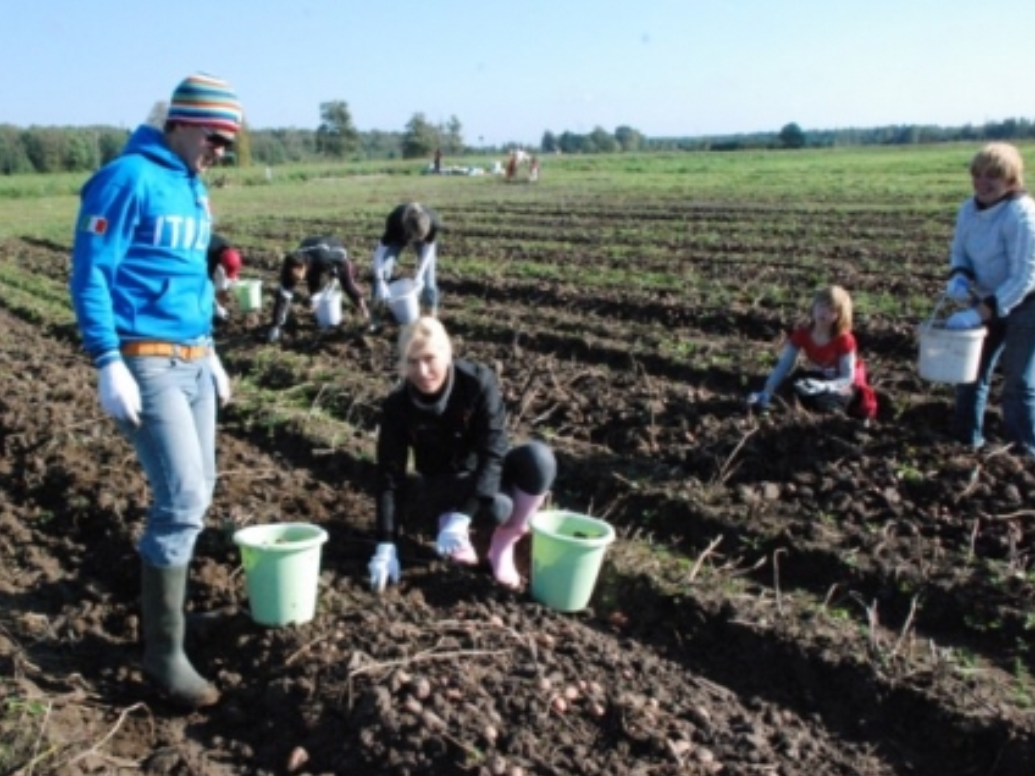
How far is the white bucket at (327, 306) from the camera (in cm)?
865.6
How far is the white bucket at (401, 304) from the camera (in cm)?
754.3
